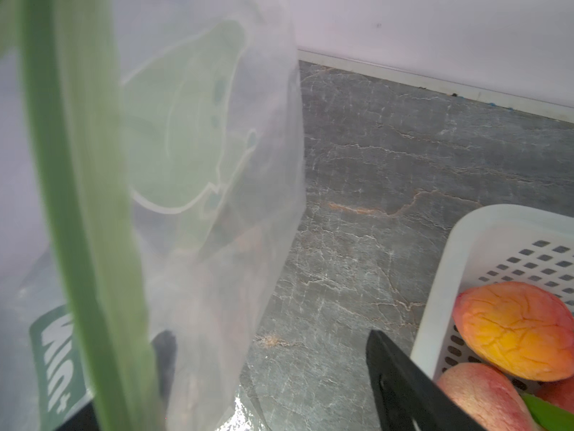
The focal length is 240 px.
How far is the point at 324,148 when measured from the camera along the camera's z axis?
0.342 meters

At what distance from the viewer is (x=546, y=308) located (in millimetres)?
187

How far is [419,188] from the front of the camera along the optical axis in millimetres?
300

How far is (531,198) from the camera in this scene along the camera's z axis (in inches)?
10.76

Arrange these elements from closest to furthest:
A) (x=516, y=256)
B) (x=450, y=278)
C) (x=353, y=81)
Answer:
(x=450, y=278) → (x=516, y=256) → (x=353, y=81)

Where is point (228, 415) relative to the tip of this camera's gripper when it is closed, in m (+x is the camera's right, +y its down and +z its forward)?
(-0.058, 0.156, 0.169)

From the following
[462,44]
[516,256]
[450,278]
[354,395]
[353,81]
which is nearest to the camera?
[450,278]

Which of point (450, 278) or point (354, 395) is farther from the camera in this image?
point (354, 395)

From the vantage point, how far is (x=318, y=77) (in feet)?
1.261

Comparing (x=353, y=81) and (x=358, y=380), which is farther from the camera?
(x=353, y=81)

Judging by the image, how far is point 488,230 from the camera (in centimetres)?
18.2

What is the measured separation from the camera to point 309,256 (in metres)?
0.300

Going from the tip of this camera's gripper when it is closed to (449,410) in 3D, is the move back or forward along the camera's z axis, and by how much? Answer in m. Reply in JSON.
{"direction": "back", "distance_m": 0.032}

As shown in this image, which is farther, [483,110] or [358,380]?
[483,110]

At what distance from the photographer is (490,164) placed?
293 mm

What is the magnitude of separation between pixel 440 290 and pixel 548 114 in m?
0.280

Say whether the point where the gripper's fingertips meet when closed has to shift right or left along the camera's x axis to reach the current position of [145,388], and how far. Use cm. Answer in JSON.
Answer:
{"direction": "left", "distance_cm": 3.8}

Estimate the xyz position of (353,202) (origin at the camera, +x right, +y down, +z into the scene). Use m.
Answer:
(0.082, -0.016, 0.310)

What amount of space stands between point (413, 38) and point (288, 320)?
0.367m

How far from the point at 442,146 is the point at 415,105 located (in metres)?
0.066

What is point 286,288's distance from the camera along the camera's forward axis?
295mm

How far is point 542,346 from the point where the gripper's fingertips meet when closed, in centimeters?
20.0

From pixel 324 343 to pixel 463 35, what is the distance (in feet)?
1.192

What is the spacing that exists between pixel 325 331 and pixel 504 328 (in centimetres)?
14.8

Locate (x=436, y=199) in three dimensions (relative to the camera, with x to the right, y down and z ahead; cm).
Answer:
(17.0, -1.8, 29.2)

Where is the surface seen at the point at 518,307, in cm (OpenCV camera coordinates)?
(16.8, 6.3, 19.1)

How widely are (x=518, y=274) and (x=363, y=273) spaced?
12.5 centimetres
